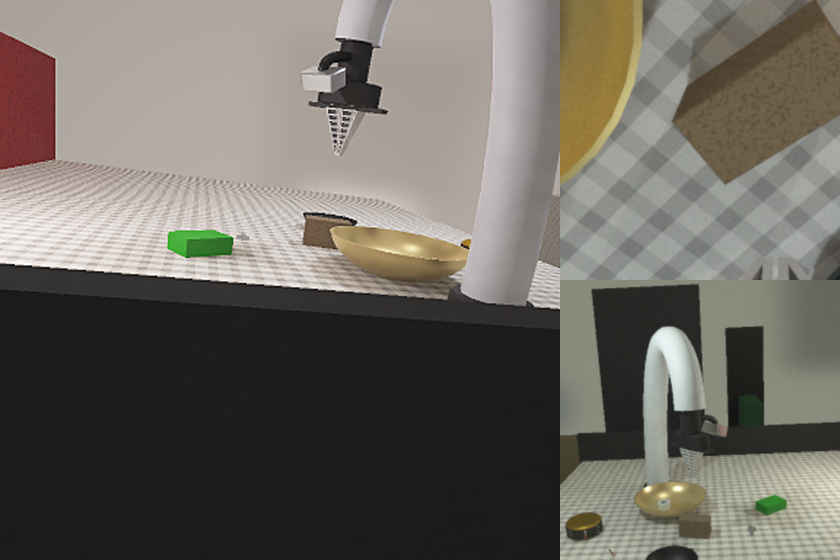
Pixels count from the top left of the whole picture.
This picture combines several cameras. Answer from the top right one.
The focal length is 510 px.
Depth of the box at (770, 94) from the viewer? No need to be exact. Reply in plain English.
Roughly 19 centimetres from the viewpoint.

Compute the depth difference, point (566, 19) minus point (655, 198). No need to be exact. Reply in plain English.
About -4 centimetres.

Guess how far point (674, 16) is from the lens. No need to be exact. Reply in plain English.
I'd say 23 centimetres.

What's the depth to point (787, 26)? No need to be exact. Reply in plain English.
Depth: 21 centimetres.

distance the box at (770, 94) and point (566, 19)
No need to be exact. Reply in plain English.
Best guess: 10 centimetres.

